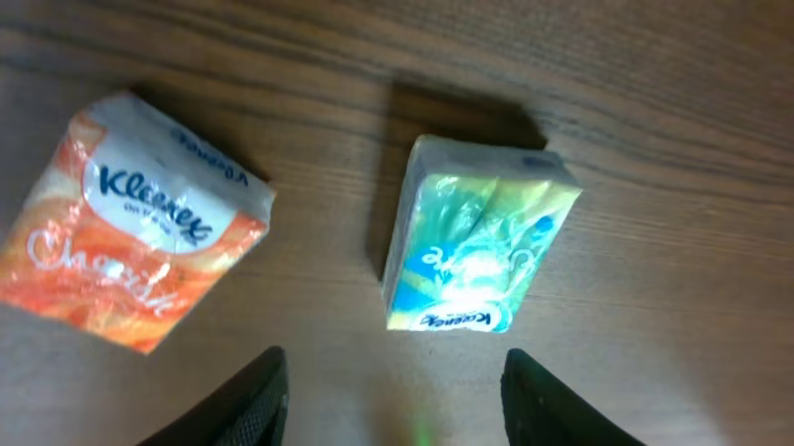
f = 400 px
Input: quick one: x, y, z of the packet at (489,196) from the camera in cm? axes x forward, y left, z up.
Output: [12.3, -2.9, 0.8]
